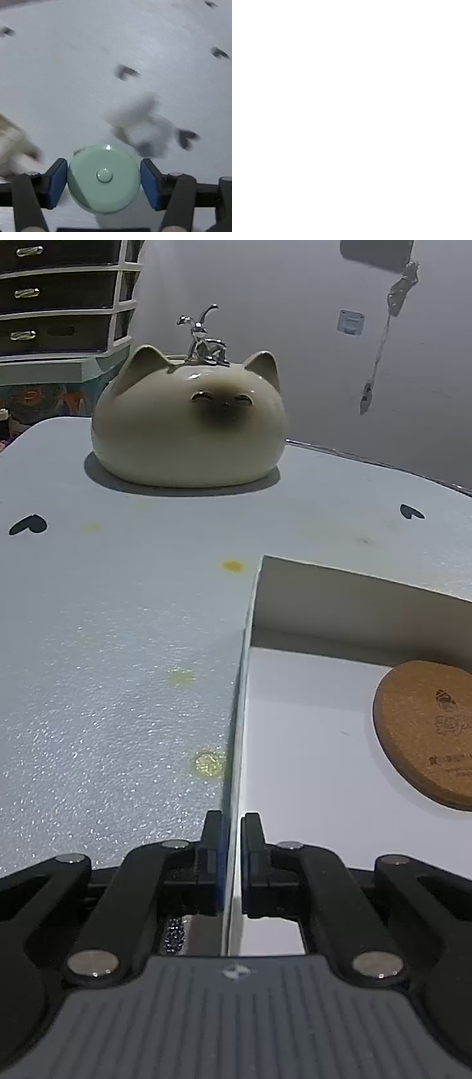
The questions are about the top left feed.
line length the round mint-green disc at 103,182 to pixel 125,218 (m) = 0.08
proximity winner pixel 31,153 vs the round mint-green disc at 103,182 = round mint-green disc at 103,182
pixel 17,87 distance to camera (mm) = 280
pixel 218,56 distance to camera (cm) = 33
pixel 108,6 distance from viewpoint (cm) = 42
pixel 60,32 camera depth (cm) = 36
